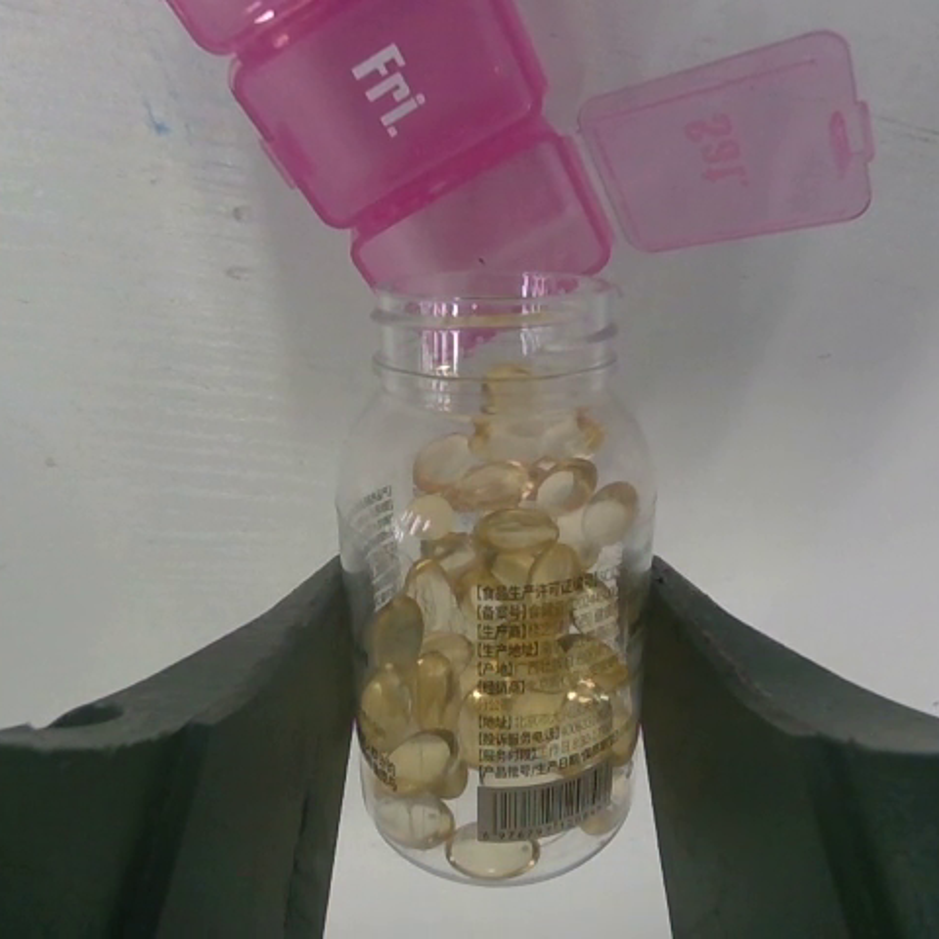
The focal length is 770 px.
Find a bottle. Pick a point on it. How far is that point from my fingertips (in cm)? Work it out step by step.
Where the fingertips would meet: pixel (497, 570), depth ≈ 14.9 cm
Bottle: pixel (495, 488), depth ≈ 10.7 cm
Forward = object depth − fingertip depth = 10.7 − 14.9 = -4.2 cm
Right of the fingertips ≈ 0.0 cm
Down from the fingertips ≈ -1.6 cm
Total distance = √(forward² + right² + down²) = √((-4.2)² + 0.0² + (-1.6)²) = 4.5 cm
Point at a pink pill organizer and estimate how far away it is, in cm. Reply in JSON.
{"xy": [396, 108], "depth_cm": 10.9}
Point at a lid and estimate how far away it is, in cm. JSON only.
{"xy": [748, 145], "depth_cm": 10.8}
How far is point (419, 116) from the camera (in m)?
0.11
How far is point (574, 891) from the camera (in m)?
0.39
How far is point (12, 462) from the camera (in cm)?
16.9
